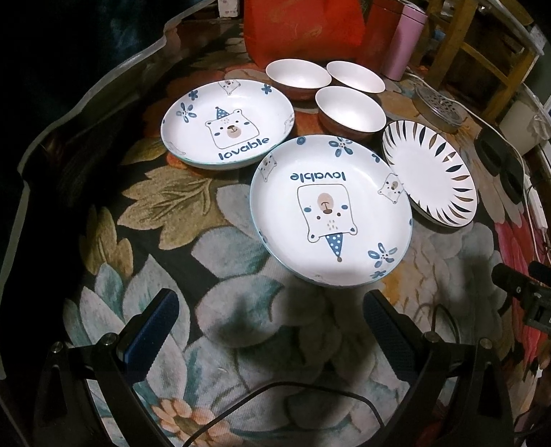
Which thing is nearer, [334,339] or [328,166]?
[334,339]

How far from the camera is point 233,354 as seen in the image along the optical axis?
0.192m

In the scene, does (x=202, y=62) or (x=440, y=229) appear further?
(x=202, y=62)

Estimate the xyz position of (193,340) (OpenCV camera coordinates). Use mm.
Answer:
(-84, 119, 194)

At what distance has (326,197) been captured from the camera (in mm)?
258

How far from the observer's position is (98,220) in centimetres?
23.7

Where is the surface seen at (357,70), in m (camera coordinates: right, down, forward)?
(0.161, -0.303, 0.341)

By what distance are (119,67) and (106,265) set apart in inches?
9.95

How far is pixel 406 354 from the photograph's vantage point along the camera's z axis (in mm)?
61

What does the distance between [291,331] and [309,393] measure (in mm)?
75

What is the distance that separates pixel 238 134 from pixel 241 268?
0.183 m

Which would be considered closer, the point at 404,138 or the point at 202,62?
the point at 404,138

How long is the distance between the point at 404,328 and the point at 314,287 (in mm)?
157

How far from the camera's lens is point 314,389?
0.591 feet

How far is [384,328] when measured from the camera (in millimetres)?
82

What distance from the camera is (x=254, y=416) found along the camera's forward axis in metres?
0.164

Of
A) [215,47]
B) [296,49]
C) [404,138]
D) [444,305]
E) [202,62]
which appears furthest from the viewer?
[215,47]

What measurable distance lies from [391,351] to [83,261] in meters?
0.338

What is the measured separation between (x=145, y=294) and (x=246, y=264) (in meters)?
0.121

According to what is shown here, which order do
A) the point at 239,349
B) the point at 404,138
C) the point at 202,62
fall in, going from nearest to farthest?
1. the point at 239,349
2. the point at 404,138
3. the point at 202,62

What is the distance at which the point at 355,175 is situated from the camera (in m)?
0.272

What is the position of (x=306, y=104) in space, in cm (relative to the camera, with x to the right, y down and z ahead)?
(5.4, -20.3, 33.9)

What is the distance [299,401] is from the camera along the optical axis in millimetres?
174
